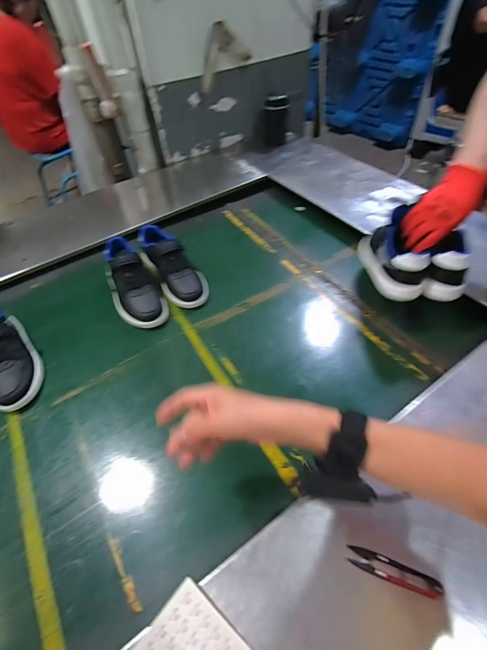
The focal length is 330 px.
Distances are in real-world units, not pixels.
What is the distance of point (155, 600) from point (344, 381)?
0.427m

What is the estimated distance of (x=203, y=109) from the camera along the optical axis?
102.7 centimetres

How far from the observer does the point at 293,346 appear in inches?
25.70

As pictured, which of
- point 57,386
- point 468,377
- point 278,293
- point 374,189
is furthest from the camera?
point 374,189

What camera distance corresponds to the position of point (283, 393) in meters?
0.582

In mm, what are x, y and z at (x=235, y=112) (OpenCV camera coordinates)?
(-27, -707, 1094)

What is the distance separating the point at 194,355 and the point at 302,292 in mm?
287

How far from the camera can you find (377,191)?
910mm

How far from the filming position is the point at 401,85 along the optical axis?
2114 millimetres

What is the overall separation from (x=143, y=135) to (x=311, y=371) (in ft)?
2.886

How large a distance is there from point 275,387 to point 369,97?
8.315 feet

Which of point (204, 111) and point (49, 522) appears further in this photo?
point (204, 111)

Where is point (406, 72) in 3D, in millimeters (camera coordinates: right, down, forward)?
(1000, -1547, 2012)

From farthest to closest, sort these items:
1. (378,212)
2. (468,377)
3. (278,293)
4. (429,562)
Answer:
(378,212) → (278,293) → (468,377) → (429,562)

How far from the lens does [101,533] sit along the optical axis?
0.455 metres

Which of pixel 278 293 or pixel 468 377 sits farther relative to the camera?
pixel 278 293

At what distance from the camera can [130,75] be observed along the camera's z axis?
888mm

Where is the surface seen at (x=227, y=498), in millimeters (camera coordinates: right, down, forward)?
(-23, 245, 464)

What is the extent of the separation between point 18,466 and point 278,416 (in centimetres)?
46.2

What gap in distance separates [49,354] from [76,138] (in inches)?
39.51

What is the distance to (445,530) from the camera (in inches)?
15.70

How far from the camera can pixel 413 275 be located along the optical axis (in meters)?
0.614

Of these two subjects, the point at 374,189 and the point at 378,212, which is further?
the point at 374,189
